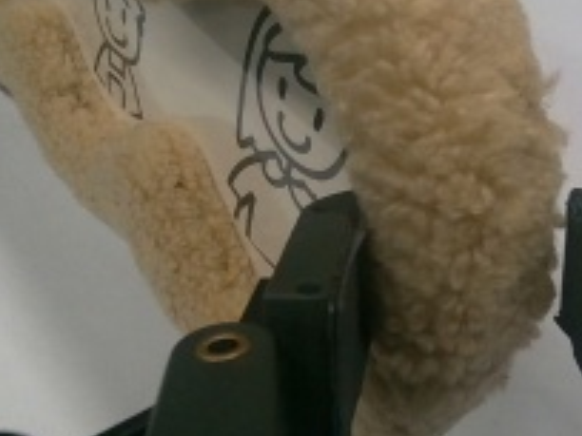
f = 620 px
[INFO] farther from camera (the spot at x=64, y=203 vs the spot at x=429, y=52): The spot at x=64, y=203
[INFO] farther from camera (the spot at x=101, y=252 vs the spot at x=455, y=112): The spot at x=101, y=252
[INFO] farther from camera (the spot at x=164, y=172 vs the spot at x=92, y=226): The spot at x=92, y=226
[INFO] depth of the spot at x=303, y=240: 8.6 cm
